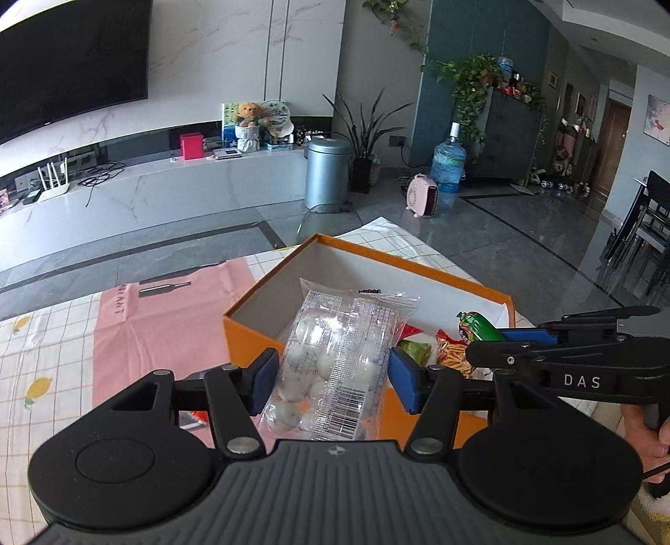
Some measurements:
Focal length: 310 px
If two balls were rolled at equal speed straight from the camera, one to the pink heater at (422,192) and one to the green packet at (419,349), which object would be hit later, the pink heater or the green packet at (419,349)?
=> The pink heater
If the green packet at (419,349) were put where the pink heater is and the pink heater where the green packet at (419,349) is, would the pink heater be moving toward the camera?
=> Yes
